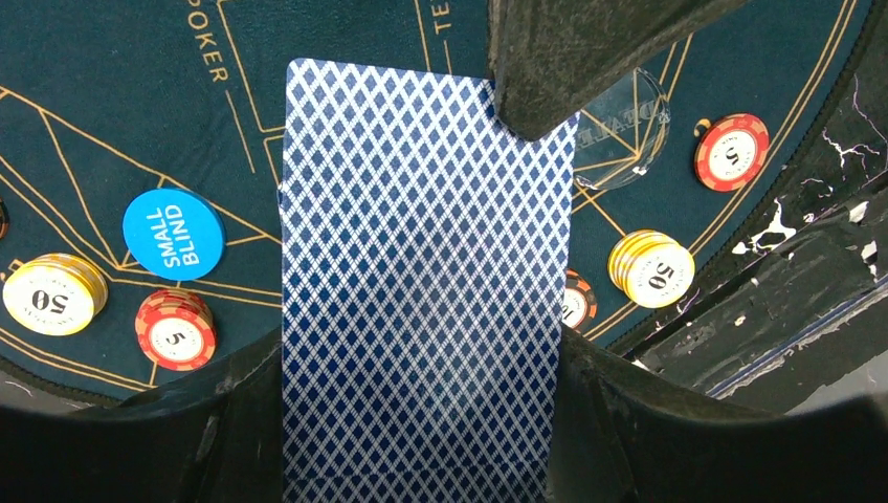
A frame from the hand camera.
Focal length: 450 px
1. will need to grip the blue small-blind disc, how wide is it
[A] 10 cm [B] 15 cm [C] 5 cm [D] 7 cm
C
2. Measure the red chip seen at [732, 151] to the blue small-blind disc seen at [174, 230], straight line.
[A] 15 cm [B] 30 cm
B
